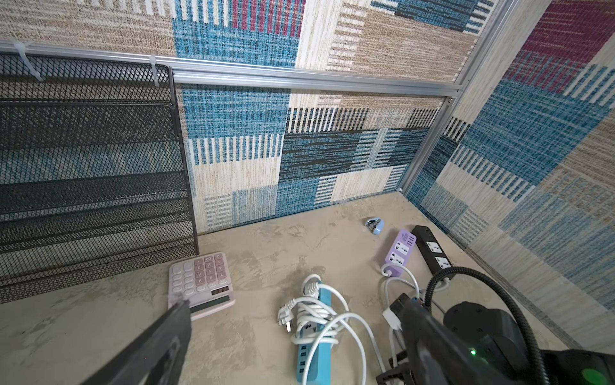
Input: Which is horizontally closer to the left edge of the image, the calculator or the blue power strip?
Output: The calculator.
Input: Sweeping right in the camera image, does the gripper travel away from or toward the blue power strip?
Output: Toward.
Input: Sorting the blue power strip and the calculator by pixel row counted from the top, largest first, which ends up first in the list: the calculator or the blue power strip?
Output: The blue power strip.
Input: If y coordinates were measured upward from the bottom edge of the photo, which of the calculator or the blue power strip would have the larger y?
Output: The calculator.
